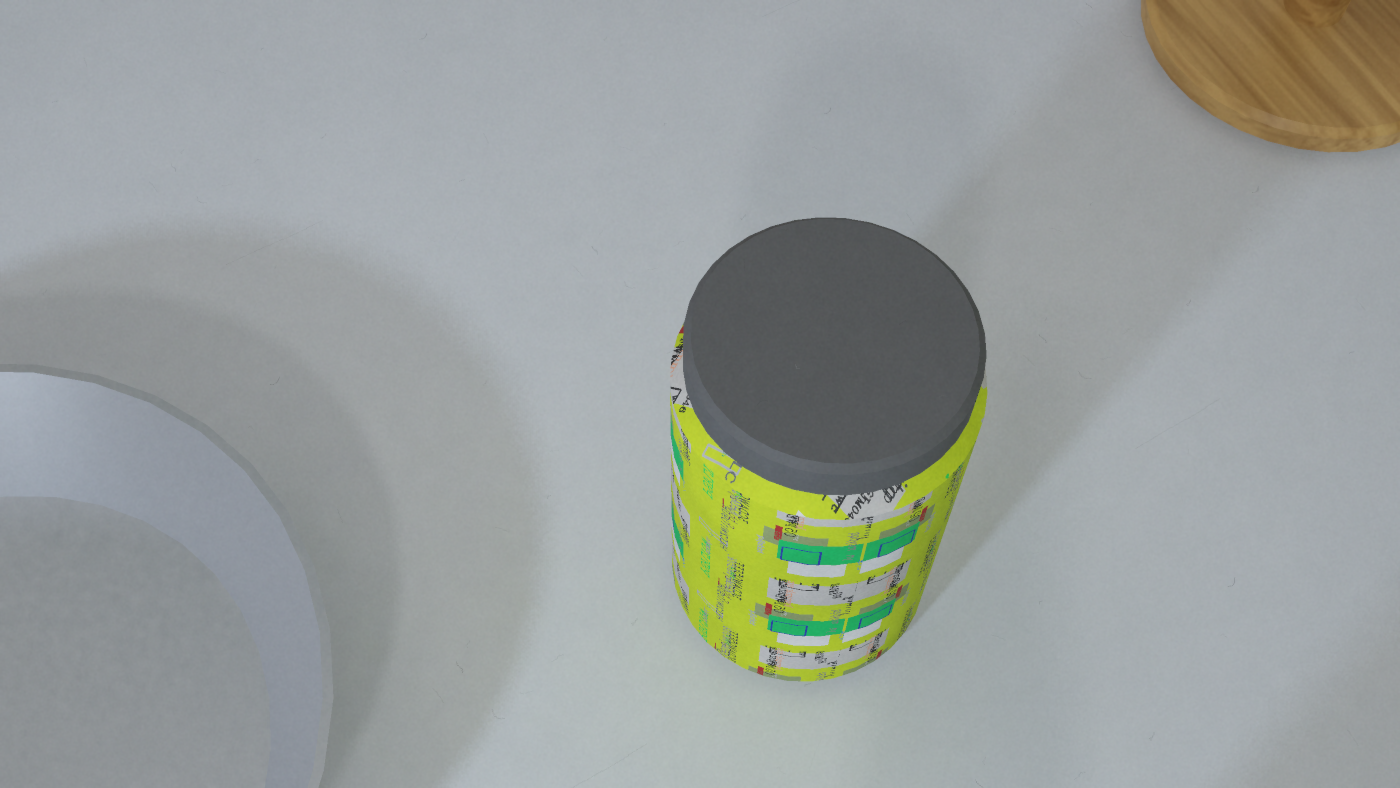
Query: What depth would a depth sensor at the camera report for the jar located at [819, 442]?
[a] 8.7 cm
[b] 36.9 cm
[c] 75.9 cm
[d] 17.9 cm
Result: [b] 36.9 cm
Query: how far away is point [33, 620] from the camera in this shot
[a] 49.2 cm
[b] 122.8 cm
[c] 31.1 cm
[d] 77.7 cm
Result: [a] 49.2 cm
Query: At what distance from the camera does point [647, 333] appear?
[a] 34.5 cm
[b] 55.3 cm
Result: [b] 55.3 cm
Query: Depth check: is point [897, 378] in front of point [1244, 186] from the camera's point of view?
[a] No
[b] Yes
Result: [b] Yes
